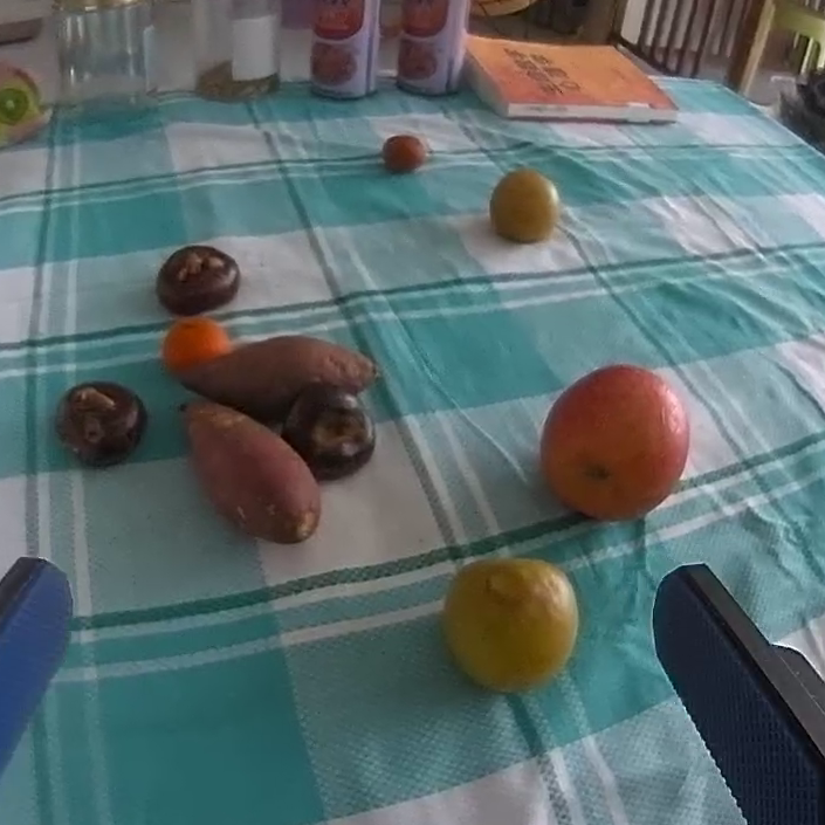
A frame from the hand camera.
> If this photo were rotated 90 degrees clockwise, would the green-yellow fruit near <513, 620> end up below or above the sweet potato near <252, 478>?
Below.
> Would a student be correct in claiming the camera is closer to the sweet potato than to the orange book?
Yes.
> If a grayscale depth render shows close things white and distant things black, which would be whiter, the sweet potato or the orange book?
The sweet potato.
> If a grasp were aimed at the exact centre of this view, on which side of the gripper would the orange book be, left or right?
Right.
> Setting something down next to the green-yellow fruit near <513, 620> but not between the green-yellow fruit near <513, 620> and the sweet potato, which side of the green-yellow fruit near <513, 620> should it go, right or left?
Right.
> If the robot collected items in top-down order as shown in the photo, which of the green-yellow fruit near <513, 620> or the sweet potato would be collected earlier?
The sweet potato.
